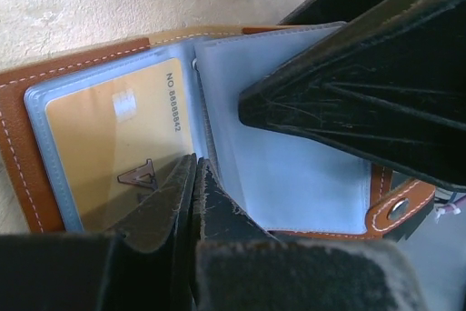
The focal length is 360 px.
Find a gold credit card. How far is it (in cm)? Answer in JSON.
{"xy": [120, 130], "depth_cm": 12.4}
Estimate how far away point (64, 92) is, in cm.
10.8
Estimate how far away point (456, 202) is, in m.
0.414
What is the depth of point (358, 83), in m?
0.108
